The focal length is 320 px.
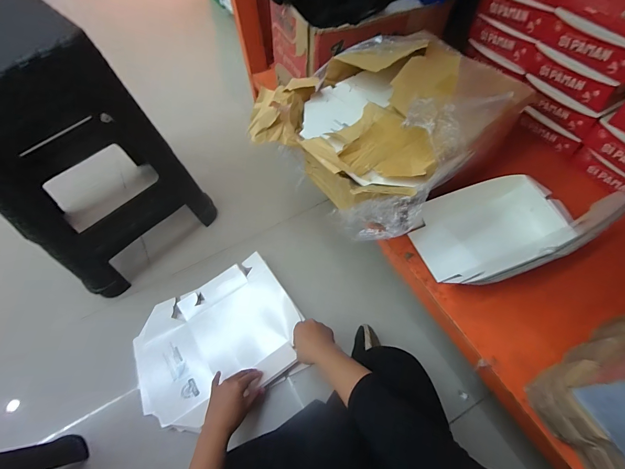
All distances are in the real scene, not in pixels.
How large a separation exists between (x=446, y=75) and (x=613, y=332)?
19.79 inches

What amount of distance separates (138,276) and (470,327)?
769 millimetres

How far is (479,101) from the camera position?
515 millimetres

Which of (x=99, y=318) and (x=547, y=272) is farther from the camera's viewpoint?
(x=99, y=318)

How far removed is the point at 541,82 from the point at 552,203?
288mm

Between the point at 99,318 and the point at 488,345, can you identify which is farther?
the point at 99,318

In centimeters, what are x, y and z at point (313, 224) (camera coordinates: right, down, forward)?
(0.4, -2.8, 88.3)

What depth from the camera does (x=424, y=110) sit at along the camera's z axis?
0.52 meters

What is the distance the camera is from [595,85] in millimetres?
594

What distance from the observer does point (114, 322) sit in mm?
824

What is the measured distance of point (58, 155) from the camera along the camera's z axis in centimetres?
81.6

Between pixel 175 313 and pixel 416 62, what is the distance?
74.5cm

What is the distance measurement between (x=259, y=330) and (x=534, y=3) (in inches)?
34.64

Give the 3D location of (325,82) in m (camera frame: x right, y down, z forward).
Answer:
(0.027, -0.314, 0.664)

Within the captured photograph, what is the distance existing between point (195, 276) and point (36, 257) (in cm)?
32.5

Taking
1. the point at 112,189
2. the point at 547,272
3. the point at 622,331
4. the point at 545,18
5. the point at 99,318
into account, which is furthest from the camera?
the point at 112,189

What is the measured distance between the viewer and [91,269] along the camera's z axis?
717 mm

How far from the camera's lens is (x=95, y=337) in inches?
31.95

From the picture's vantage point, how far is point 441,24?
2.293 feet

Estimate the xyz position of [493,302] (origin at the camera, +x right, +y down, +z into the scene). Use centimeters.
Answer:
(31.3, 11.8, 55.3)

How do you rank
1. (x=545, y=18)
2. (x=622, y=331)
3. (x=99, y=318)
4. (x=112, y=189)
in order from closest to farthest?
1. (x=622, y=331)
2. (x=545, y=18)
3. (x=99, y=318)
4. (x=112, y=189)

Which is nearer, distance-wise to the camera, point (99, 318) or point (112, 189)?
point (99, 318)

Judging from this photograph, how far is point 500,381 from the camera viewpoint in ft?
1.63
